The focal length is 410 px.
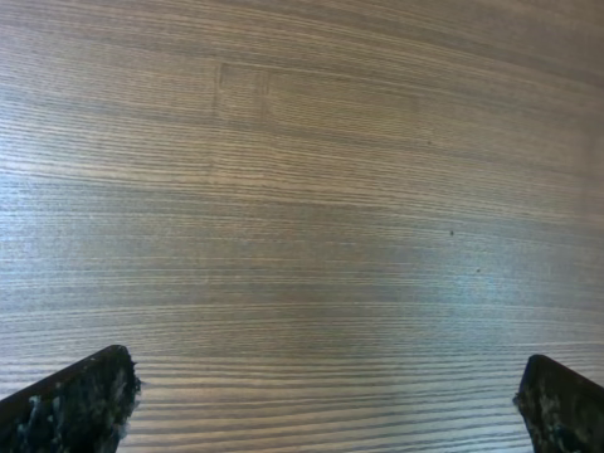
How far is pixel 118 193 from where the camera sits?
0.976 feet

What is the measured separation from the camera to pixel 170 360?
0.985 feet

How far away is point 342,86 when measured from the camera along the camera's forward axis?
340 mm

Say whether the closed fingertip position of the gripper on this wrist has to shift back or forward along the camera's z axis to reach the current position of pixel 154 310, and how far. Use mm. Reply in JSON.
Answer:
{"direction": "forward", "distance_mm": 204}

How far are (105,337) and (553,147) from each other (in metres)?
0.428

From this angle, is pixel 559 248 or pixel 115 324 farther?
pixel 559 248

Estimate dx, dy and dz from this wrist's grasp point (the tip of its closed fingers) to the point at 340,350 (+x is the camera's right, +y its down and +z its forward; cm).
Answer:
(2.5, 6.7, 23.5)

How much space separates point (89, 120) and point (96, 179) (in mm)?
42

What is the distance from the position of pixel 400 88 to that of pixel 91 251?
10.87 inches

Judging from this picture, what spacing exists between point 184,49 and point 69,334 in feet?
0.715

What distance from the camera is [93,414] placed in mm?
83

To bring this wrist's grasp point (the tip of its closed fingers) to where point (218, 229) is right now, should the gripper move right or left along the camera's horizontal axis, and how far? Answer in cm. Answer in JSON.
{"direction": "left", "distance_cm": 6.8}

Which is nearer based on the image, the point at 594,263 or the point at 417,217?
the point at 417,217

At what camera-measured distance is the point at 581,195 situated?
0.395 meters

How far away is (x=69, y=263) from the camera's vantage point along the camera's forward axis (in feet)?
0.946

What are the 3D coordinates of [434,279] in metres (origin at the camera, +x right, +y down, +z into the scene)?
(0.117, 0.047, 0.352)

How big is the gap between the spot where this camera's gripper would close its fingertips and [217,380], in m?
0.237

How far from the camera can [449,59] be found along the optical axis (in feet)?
1.198

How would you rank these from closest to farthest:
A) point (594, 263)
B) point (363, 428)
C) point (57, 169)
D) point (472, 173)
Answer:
point (57, 169) < point (363, 428) < point (472, 173) < point (594, 263)

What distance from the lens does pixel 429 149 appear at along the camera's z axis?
0.356 meters

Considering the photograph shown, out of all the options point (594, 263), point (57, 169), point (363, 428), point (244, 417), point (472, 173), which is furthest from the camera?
point (594, 263)

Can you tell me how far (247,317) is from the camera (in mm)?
314

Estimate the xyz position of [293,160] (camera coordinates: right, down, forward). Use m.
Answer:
(-0.006, -0.053, 0.327)

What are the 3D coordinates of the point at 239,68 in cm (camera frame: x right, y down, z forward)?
(-4.8, -12.3, 32.1)

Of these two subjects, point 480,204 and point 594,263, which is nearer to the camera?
point 480,204

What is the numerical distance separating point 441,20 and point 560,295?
28.9cm

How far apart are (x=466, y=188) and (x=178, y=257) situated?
0.833 feet
